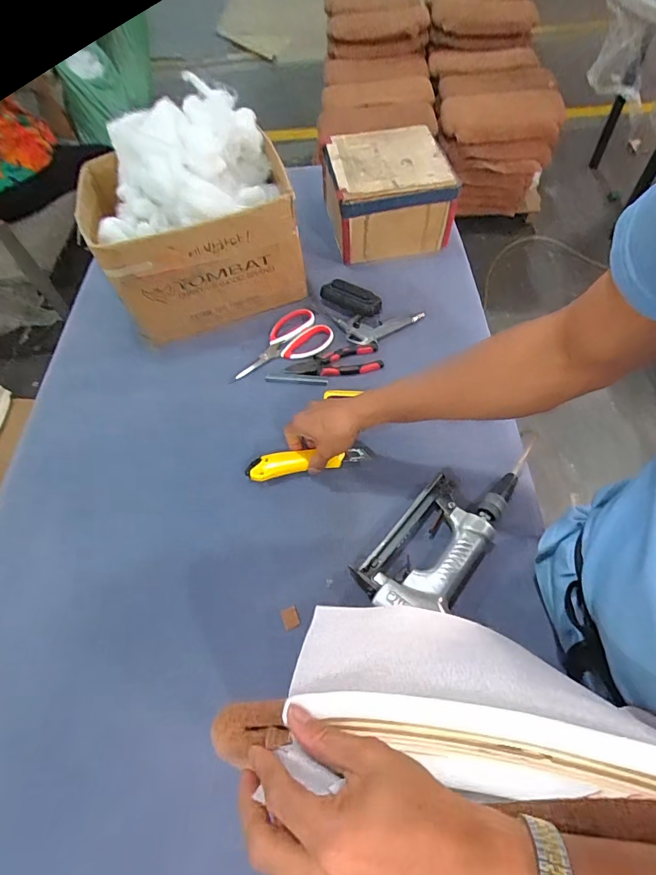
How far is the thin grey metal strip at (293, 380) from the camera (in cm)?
69.4
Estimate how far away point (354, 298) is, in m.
0.740
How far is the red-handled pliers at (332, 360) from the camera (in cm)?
70.0
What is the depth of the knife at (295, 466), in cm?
60.5
